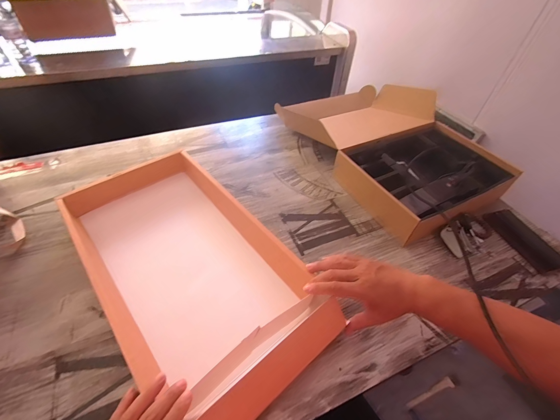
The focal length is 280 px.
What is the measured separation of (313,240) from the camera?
590mm

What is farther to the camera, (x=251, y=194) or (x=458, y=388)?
(x=458, y=388)

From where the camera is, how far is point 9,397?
1.251 ft

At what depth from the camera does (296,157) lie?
786mm

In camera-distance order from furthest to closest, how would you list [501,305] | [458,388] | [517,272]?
1. [458,388]
2. [517,272]
3. [501,305]

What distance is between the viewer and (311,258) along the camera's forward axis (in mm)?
551

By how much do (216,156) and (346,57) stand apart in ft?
2.883

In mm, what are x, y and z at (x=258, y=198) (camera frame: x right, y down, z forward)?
(-51, -29, 670)

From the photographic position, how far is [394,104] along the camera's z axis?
92.7 centimetres

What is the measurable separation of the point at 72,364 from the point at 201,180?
400 millimetres

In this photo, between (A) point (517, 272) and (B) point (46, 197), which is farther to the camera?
(B) point (46, 197)

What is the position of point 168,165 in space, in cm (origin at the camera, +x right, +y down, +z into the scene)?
(-27.2, -10.8, 67.7)

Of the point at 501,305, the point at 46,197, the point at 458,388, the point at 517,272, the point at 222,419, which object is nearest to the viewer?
the point at 222,419

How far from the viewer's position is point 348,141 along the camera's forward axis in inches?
35.91

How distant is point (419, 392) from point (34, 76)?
178.1 cm

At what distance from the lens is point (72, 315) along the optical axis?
0.458 meters

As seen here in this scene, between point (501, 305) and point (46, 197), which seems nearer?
point (501, 305)

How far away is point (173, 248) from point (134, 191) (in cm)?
19.7

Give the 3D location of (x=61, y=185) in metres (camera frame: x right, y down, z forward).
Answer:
(-0.526, -0.059, 0.670)

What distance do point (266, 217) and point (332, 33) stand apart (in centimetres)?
112.2

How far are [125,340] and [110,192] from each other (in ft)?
1.209

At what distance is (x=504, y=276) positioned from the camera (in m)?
0.556

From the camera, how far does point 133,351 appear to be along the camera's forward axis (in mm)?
382
